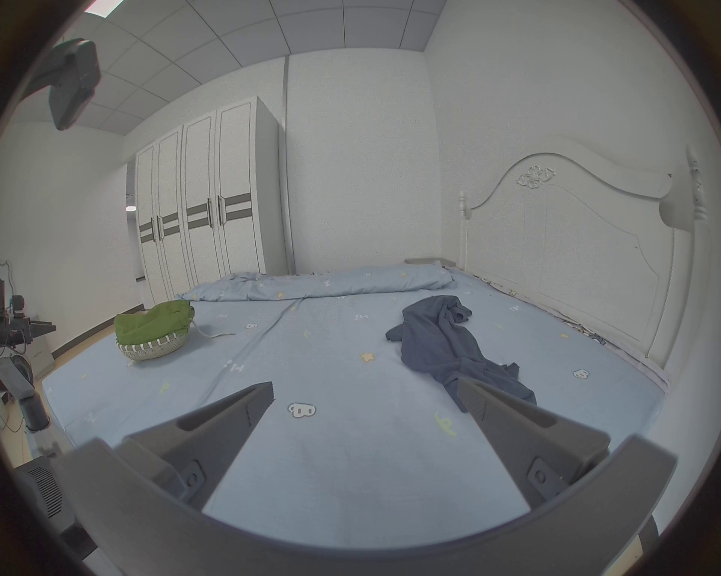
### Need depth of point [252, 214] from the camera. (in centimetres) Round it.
132 centimetres or so.

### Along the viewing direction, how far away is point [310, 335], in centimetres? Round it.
Roughly 57 centimetres.

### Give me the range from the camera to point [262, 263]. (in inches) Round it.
It's about 56 inches away.

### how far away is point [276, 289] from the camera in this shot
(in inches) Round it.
It's about 38 inches away.

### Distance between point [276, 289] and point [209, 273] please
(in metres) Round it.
Approximately 1.02 metres.

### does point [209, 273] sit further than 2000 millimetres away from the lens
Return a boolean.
false

